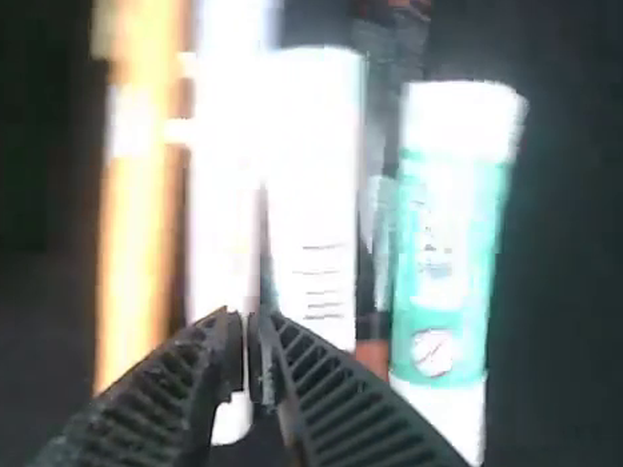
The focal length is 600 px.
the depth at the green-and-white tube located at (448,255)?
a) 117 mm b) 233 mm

a

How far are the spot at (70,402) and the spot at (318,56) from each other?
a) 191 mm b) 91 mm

b

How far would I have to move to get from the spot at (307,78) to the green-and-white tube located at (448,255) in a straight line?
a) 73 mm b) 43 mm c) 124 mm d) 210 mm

b

